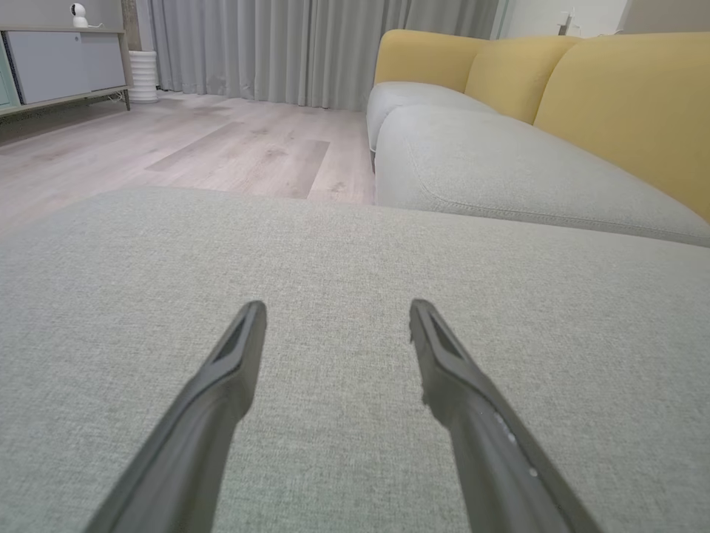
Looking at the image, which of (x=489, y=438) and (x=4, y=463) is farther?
(x=4, y=463)

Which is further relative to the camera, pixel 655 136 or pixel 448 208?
pixel 655 136

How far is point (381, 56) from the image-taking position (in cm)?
262.1

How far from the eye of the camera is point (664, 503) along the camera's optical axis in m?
0.154

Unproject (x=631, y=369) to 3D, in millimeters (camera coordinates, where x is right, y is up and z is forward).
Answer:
(165, -61, 217)

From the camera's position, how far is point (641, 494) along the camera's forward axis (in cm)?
15.6

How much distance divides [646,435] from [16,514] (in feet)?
0.929

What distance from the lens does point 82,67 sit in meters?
1.977

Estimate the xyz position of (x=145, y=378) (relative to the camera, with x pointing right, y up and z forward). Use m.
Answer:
(-0.107, -0.057, 0.176)

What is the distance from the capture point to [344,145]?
7.387 ft

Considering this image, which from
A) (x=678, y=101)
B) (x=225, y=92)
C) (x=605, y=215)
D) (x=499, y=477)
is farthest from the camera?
(x=225, y=92)

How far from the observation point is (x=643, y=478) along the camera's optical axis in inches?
6.36

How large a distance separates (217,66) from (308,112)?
102.6cm

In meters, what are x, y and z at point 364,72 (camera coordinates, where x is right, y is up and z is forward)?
(0.079, 1.708, 3.267)

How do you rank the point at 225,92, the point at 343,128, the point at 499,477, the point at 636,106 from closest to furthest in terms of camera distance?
the point at 499,477 → the point at 636,106 → the point at 343,128 → the point at 225,92

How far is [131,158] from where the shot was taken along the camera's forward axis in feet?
5.225

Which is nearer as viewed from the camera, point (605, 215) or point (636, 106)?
point (605, 215)

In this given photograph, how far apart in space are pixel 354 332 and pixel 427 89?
2.081 m

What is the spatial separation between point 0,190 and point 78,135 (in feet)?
2.711

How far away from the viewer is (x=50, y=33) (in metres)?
1.709

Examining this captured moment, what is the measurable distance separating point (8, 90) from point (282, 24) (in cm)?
223.7

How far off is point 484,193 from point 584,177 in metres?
0.236

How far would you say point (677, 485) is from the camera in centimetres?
16.1
